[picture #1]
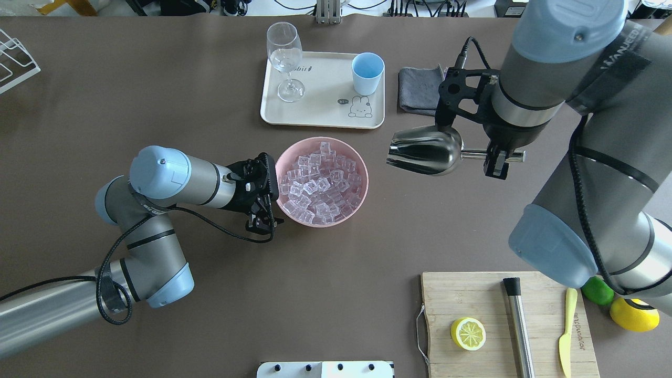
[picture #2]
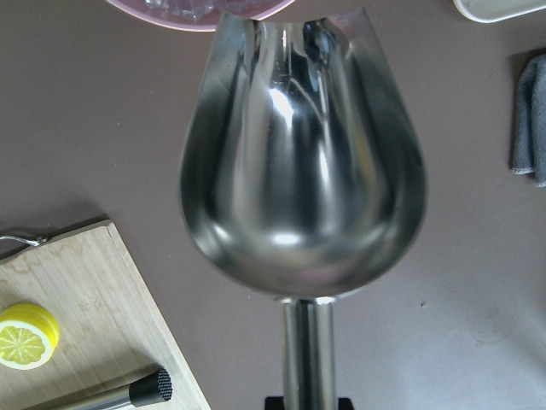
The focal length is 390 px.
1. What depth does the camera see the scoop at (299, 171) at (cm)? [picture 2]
12.6
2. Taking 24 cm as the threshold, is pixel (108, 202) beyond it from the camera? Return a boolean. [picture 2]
true
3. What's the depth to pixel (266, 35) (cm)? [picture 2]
12.9
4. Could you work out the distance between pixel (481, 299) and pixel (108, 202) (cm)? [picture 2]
41.2
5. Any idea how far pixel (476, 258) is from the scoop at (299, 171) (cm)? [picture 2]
37.4
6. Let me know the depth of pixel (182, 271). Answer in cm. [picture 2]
40.1
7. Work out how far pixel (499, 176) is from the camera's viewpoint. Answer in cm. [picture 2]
39.7
